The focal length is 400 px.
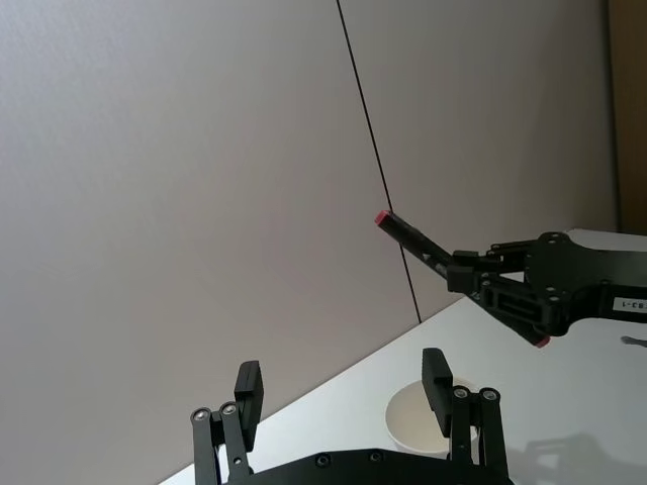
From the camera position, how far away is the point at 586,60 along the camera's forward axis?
0.781 m

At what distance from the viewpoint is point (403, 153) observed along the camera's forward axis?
61.9 centimetres

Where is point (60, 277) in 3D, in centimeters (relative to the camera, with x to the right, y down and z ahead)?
(-29.1, 4.5, 43.3)

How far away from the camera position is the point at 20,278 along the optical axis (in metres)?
0.417

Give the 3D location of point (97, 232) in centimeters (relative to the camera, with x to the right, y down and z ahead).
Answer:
(-25.6, -0.4, 44.5)

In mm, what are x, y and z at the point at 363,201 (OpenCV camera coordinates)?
(57, -52, 597)

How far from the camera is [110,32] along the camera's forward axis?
1.403 ft

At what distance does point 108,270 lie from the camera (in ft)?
1.491

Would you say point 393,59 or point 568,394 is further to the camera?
point 393,59

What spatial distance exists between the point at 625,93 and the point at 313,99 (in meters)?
0.679

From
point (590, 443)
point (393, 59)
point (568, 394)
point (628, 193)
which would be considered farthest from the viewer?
point (628, 193)

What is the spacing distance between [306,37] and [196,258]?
32.3 centimetres

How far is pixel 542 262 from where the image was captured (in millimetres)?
247

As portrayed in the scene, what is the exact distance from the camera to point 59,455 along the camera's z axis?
0.452m

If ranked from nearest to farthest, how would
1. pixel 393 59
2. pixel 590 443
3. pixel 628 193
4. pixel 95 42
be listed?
pixel 590 443 < pixel 95 42 < pixel 393 59 < pixel 628 193

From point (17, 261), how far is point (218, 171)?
234mm

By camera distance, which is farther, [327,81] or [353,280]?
[353,280]

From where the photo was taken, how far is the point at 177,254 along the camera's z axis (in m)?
0.486

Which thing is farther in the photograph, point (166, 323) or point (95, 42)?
point (166, 323)

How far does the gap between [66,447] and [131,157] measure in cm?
34.2

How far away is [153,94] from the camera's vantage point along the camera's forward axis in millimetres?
454

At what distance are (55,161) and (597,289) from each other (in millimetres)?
495

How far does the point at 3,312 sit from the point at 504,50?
31.82 inches
